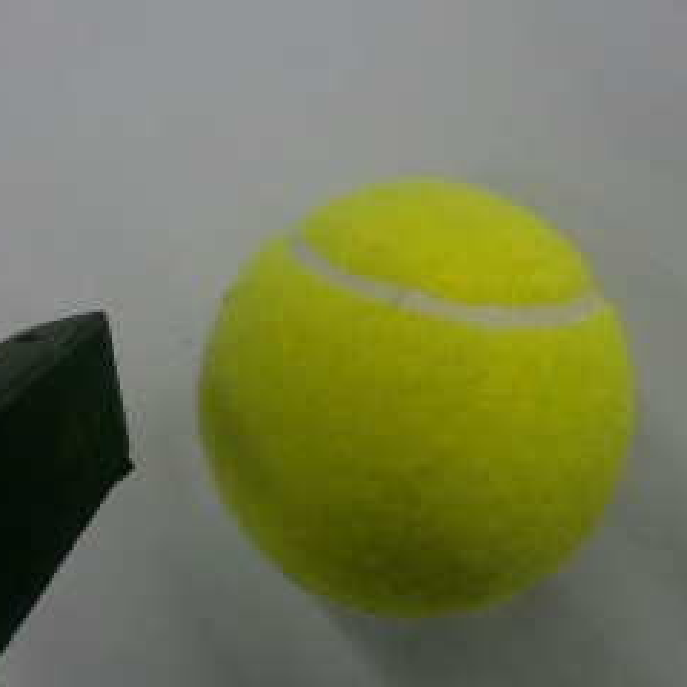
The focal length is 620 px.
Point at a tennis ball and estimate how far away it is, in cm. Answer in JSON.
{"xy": [416, 393], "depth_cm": 7.1}
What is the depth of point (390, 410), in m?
0.071
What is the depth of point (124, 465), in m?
0.091
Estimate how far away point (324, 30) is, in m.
0.150
